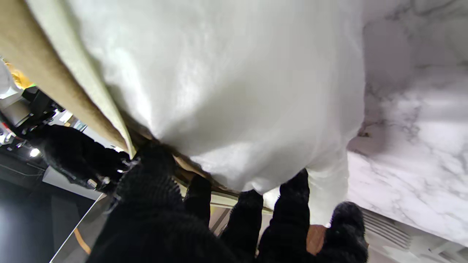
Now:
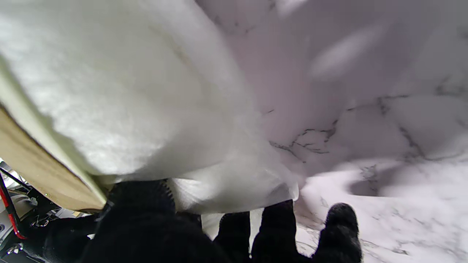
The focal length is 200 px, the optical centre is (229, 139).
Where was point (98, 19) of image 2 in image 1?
out of view
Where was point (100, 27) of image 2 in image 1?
out of view
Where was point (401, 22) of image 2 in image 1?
out of view
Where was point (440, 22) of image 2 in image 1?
out of view
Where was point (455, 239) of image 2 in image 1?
[415, 114]
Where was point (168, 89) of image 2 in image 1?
out of view
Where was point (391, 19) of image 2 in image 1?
out of view
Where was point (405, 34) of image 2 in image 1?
out of view
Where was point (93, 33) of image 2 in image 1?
out of view
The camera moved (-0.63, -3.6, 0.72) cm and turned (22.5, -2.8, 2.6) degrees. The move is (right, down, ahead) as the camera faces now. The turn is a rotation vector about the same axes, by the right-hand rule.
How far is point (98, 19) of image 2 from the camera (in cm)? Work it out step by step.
Same point in image 1: out of view, so can't triangulate
Depth by eye: about 6.9 cm
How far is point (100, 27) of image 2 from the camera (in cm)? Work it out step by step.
Same point in image 1: out of view, so can't triangulate
Depth by eye: about 7.0 cm
